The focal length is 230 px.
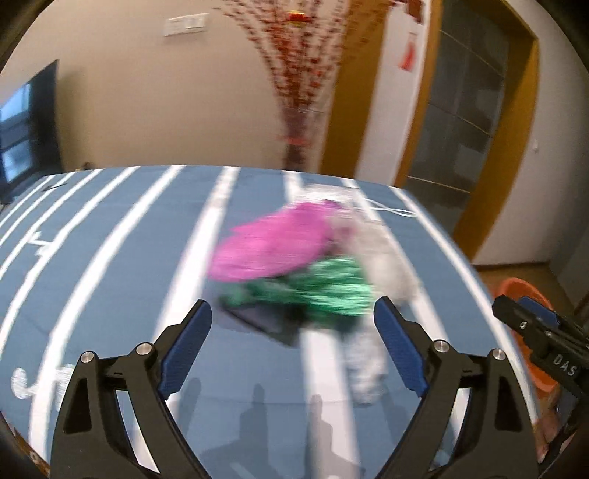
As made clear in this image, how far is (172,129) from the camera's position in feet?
2.484

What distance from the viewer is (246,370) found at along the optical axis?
0.157 metres

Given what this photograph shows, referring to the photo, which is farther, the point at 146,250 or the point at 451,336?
the point at 146,250

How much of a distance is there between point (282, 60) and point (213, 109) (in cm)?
46.3

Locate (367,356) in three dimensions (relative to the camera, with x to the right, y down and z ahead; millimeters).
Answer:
(67, 106, 178)

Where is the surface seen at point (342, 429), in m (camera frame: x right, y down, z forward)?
(0.036, 0.143, 0.124)

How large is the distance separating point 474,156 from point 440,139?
39.6 cm

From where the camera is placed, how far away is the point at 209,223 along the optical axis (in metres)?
0.301

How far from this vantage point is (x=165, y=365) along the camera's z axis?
6.1cm

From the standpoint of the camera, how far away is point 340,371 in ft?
0.543

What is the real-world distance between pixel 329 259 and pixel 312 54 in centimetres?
49.0

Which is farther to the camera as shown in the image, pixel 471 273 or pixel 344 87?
pixel 344 87

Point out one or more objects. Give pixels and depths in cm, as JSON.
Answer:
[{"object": "magenta bag", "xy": [272, 243], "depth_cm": 19.2}, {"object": "crumpled green wrapper", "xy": [331, 291], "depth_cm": 19.5}, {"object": "blue striped tablecloth", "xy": [110, 235], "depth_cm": 24.6}]

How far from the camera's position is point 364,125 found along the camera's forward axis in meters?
0.798

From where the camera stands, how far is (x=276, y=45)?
1.160 ft

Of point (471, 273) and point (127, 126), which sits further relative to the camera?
point (127, 126)

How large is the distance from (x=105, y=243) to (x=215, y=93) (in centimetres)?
72.5

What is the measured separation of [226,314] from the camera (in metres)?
0.197
